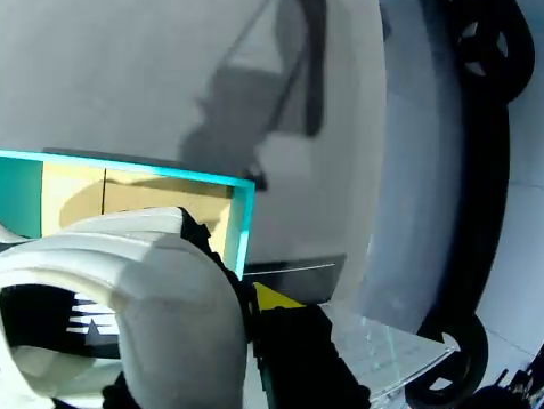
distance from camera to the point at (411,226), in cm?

124.6cm

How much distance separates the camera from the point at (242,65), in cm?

35.0cm

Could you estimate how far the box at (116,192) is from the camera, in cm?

32.5cm

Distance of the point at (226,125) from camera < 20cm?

nope

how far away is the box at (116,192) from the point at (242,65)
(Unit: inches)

11.5in

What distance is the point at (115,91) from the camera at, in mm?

303mm

